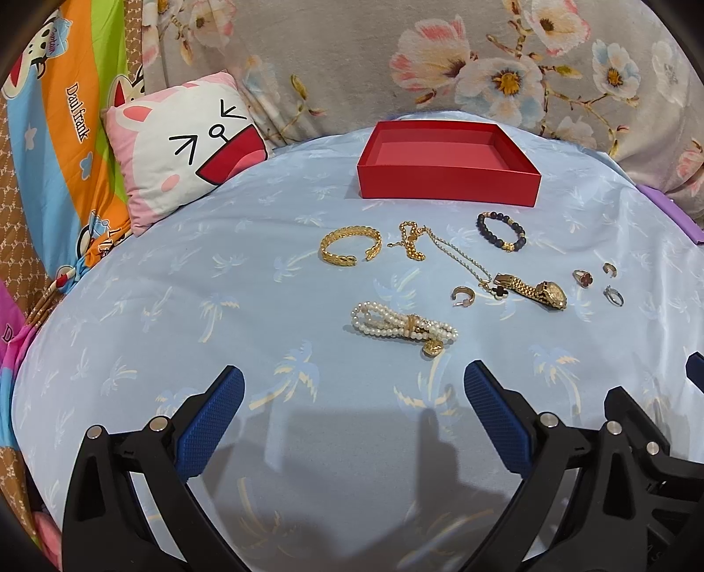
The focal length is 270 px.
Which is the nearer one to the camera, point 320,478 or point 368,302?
point 320,478

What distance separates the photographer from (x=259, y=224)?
0.328 metres

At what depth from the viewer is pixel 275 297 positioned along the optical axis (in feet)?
0.718

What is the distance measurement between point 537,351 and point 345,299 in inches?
5.75

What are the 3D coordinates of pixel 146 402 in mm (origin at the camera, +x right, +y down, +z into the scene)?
(-154, 88, 146)

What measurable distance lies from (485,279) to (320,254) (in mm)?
152

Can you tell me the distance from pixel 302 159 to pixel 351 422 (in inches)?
19.45

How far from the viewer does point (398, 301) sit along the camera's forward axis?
0.652ft

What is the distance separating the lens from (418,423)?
128 millimetres

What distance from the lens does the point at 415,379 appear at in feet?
0.491

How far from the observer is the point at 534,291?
181 mm

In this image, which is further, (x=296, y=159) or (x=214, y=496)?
(x=296, y=159)

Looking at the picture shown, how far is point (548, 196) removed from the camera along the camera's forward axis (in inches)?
12.32

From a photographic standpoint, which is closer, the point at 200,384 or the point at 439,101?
the point at 200,384

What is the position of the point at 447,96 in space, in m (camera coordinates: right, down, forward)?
(0.214, -0.422, 0.471)

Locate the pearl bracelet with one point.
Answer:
[403, 328]

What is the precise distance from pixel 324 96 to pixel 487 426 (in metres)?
0.671

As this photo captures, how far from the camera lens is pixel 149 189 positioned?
394mm
